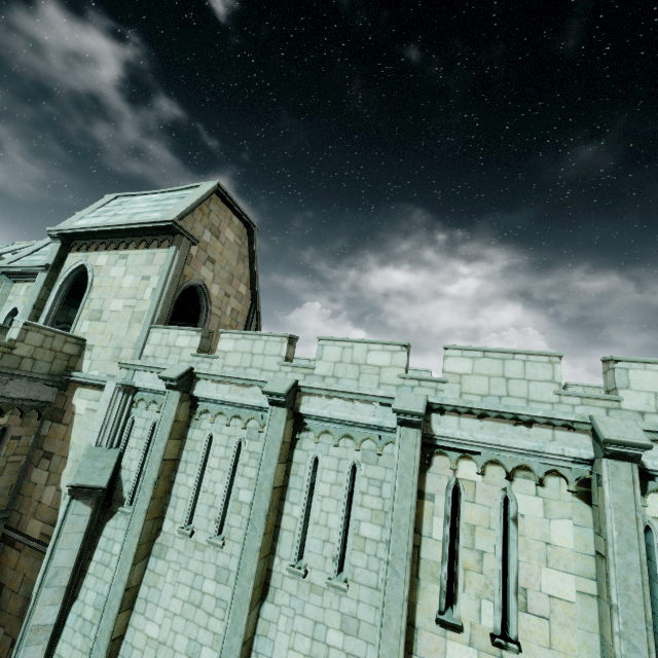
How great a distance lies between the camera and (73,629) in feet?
27.8

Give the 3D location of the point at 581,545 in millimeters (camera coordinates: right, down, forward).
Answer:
(4645, 3983, 6055)

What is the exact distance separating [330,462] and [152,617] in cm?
576

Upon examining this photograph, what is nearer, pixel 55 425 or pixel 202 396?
pixel 202 396

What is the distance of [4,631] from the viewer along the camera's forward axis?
9.10 meters

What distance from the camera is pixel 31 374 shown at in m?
10.3

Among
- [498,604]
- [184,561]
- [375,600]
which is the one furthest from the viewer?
[184,561]

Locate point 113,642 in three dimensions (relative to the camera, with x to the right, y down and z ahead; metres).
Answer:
(-5.13, 7.45, 7.83)

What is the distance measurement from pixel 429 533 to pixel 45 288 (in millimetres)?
16191

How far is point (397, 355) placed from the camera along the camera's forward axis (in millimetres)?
8039

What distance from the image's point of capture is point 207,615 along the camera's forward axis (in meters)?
7.65

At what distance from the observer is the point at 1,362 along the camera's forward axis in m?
9.70

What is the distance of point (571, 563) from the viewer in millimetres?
6016

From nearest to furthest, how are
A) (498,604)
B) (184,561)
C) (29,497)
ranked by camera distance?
(498,604)
(184,561)
(29,497)

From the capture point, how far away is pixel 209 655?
7.32m

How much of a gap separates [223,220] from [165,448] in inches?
387

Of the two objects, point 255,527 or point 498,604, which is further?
point 255,527

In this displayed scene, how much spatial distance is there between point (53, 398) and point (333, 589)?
34.9 feet

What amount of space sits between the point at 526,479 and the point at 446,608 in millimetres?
3022

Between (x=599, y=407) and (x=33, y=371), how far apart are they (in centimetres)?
1522

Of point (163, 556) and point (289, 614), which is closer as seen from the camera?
point (289, 614)

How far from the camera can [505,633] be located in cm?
605

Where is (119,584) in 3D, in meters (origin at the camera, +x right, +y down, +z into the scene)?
(-5.14, 6.27, 8.08)
